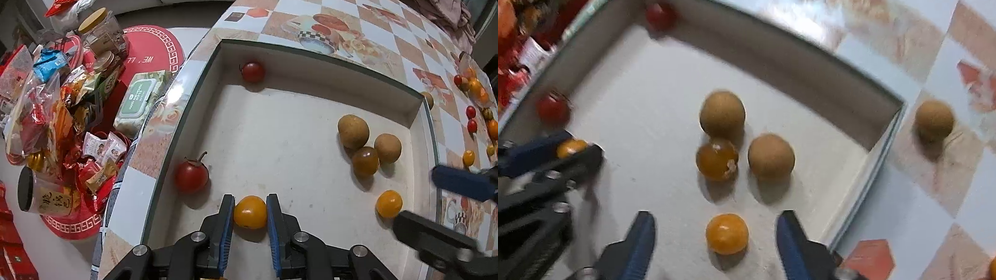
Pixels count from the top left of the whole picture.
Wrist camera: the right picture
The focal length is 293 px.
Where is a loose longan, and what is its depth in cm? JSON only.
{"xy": [933, 119], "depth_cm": 13.7}
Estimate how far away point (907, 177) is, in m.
0.150
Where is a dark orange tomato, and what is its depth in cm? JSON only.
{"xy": [717, 159], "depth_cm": 15.0}
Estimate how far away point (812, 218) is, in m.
0.152
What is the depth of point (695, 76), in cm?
19.1
